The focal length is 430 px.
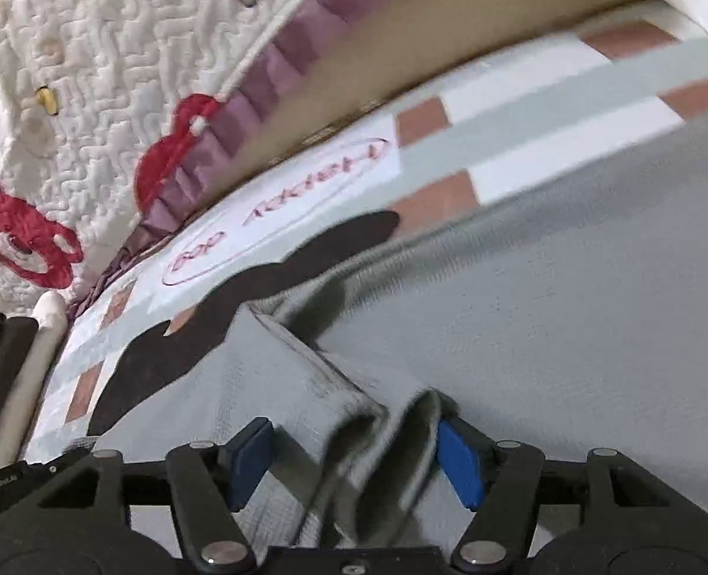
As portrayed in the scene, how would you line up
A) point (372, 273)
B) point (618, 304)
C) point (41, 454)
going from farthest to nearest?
point (41, 454) > point (372, 273) > point (618, 304)

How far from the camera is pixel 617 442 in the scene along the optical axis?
12.0 cm

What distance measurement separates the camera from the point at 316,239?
0.309 metres

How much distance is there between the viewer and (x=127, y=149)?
1.455 ft

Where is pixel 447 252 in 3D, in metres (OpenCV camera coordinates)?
(0.046, -0.017, 0.210)

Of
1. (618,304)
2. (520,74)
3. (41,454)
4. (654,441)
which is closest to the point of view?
(654,441)

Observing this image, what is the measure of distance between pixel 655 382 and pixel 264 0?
0.405 metres

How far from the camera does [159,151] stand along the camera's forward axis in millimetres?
447

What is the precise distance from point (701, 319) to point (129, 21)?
49.8 centimetres

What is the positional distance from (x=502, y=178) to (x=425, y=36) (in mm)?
206

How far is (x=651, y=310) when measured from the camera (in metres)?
0.142

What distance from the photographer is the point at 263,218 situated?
1.271 ft

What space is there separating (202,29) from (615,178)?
0.374m

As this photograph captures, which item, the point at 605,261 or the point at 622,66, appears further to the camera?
the point at 622,66

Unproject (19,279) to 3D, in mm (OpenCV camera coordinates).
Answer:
(-604, -29, 619)

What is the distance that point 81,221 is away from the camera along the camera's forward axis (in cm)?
51.5

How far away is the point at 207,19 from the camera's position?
0.342m

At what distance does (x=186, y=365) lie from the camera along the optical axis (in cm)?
30.9

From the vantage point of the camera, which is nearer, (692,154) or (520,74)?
(692,154)

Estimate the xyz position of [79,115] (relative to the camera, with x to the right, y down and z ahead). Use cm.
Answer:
(-31.9, -20.9, 40.9)

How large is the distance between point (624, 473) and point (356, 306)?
161 mm

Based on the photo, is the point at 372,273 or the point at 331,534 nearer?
the point at 331,534

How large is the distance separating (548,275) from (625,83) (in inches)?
6.78
